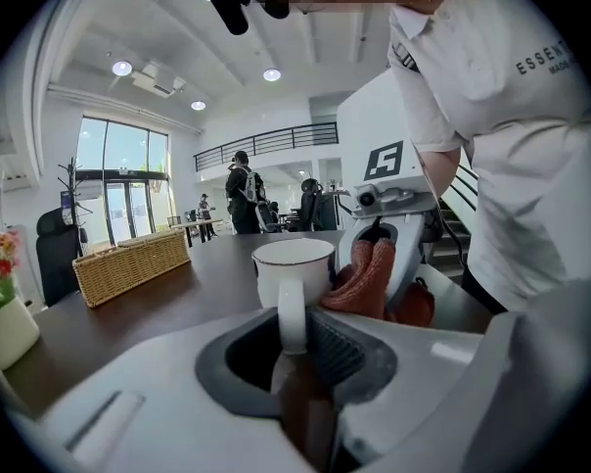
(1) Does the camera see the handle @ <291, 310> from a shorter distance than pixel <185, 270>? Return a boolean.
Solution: True
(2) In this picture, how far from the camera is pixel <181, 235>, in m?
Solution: 0.367 m
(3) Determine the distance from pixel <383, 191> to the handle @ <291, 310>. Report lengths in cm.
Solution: 15.6 cm
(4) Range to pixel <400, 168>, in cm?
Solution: 12.8 cm
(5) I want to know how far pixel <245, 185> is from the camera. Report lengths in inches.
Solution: 69.4 in
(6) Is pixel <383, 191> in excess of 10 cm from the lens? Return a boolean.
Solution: True
